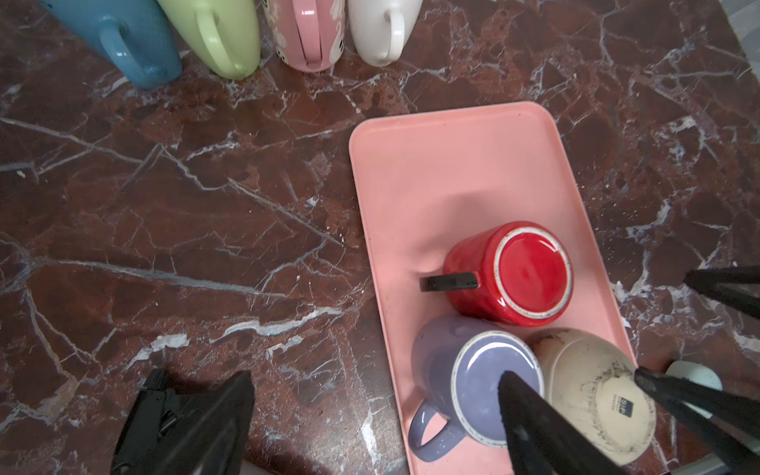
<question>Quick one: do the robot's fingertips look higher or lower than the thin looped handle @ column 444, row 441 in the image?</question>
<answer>higher</answer>
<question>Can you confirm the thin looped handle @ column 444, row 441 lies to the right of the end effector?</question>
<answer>yep</answer>
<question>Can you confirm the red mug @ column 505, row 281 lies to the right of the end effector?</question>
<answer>yep</answer>
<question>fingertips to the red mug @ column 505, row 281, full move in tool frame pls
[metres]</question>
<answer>right: 0.105 metres, down: 0.039 metres, forward: 0.115 metres</answer>
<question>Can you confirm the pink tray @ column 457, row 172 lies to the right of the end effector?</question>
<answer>yep</answer>
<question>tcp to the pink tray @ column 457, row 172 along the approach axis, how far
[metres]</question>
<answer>around 0.259 metres</answer>
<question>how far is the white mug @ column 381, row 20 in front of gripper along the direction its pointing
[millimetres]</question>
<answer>around 267 millimetres</answer>
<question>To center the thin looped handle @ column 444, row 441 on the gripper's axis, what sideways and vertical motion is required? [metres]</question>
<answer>right: 0.051 metres, down: 0.131 metres</answer>
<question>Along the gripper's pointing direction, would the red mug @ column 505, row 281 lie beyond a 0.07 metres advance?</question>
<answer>yep</answer>
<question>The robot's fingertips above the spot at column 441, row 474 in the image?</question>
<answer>yep</answer>
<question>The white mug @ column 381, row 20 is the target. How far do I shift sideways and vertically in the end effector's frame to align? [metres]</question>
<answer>right: 0.007 metres, up: 0.149 metres</answer>
